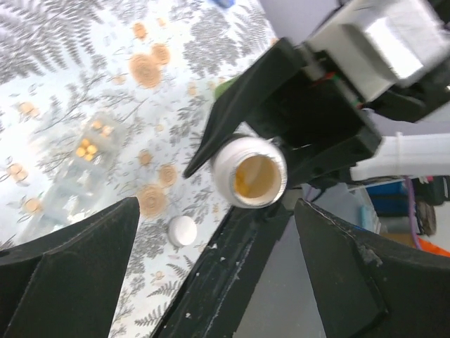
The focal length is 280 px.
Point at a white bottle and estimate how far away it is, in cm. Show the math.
Location: (249, 165)
Edges: (212, 172), (286, 172)
Apparent size = 286 - 212 = 74 px
True size ~ 4.8 cm
Depth = focal length * true size / apparent size = 280 * 4.8 / 74 = 18.2 cm
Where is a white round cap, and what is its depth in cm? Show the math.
Location: (183, 227)
Edges: (183, 215), (183, 246)
Apparent size = 246 - 215 = 31 px
True size ~ 4.0 cm
Depth = focal length * true size / apparent size = 280 * 4.0 / 31 = 36.1 cm
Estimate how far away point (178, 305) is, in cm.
35.7
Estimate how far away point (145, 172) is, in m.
0.346
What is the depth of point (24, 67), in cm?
26.8
